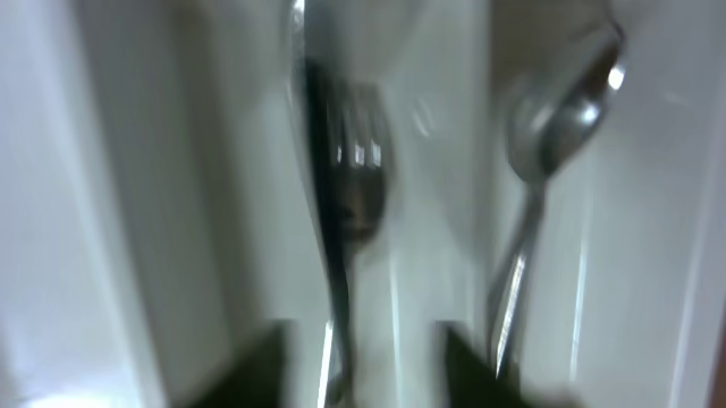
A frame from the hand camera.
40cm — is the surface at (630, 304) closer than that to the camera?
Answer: yes
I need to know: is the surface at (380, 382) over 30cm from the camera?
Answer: no
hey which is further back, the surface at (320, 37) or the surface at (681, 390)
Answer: The surface at (681, 390), I'd say.
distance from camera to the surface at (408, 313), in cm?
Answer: 17.2cm.
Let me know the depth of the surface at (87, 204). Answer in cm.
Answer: The camera is 13.1cm from the surface at (87, 204).
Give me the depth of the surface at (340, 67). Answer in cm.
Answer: 13.9cm from the camera.
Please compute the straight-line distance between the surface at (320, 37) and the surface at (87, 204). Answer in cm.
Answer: It's about 10.3cm.
